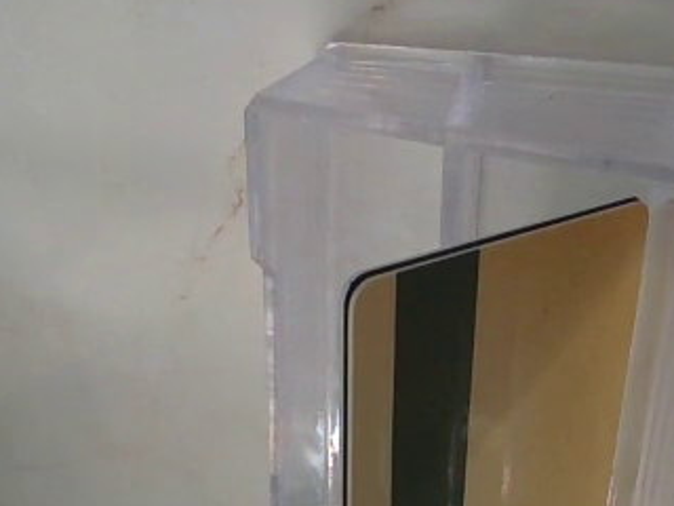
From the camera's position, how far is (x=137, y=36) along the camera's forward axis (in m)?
0.18

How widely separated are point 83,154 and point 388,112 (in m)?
0.09

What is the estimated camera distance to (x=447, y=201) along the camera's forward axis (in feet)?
0.50

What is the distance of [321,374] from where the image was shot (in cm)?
17.9

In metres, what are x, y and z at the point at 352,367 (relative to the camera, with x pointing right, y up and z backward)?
(0.002, -0.011, -0.083)

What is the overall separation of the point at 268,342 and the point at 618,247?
0.299 ft

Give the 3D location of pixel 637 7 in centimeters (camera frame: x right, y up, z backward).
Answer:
(4.6, 3.7, -12.5)

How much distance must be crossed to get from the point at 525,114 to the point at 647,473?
0.220ft

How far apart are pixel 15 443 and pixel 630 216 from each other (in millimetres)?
205

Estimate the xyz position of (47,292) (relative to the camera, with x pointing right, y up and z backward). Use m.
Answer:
(-0.077, -0.010, -0.222)

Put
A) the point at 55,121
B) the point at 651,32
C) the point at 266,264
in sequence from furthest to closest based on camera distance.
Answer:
the point at 55,121 → the point at 266,264 → the point at 651,32

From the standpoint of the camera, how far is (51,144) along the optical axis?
0.20m

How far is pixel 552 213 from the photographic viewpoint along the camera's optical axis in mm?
141

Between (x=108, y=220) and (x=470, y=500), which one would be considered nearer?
(x=470, y=500)

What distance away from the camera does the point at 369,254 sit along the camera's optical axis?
0.16m

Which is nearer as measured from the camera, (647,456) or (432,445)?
(432,445)

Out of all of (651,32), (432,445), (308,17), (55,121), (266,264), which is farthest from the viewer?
(55,121)

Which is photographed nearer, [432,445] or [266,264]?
[432,445]

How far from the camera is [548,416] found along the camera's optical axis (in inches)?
4.41

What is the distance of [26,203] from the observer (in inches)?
8.50

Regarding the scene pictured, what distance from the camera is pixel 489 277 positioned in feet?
0.31

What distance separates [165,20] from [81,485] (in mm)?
139

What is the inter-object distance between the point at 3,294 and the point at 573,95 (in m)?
0.17
